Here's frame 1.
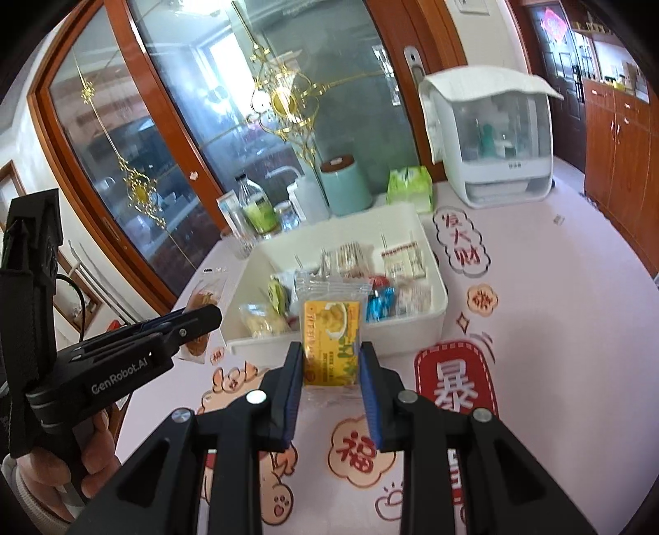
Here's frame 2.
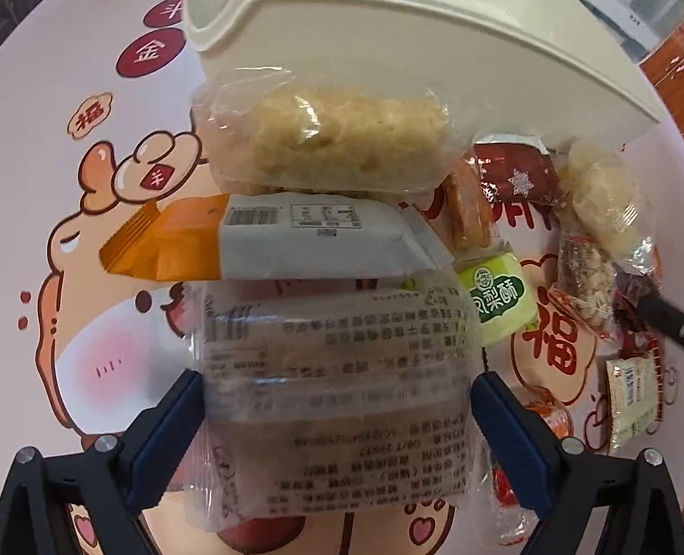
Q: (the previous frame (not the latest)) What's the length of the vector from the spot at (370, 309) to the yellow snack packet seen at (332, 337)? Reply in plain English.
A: Somewhere around 21.1 centimetres.
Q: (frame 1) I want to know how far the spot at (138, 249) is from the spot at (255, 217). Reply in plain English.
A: I get 86.8 centimetres.
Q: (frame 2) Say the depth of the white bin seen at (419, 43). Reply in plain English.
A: The camera is 11.3 centimetres from the white bin seen at (419, 43).
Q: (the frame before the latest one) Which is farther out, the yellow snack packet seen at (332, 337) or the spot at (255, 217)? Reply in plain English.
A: My answer is the spot at (255, 217).
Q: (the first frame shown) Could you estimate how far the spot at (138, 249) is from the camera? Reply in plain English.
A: Somewhere near 101.6 centimetres.
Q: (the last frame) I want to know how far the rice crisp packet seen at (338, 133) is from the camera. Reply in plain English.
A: Approximately 10.8 centimetres.
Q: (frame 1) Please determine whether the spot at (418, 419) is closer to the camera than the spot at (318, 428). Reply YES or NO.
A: YES
